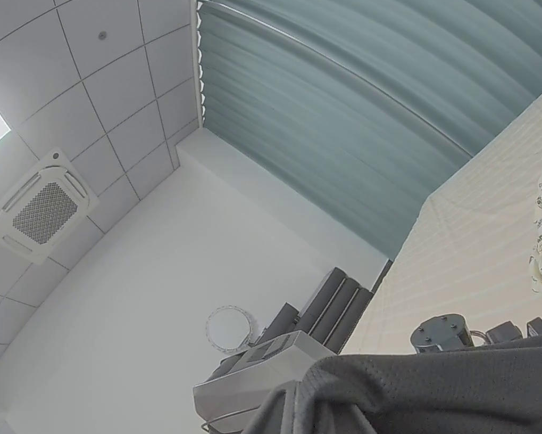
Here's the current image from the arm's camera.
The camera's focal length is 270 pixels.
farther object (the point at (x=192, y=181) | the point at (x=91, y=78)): The point at (x=192, y=181).
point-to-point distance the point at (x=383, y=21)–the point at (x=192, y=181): 2.8m.
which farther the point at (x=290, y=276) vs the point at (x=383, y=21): The point at (x=290, y=276).
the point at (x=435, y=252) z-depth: 1.0m.
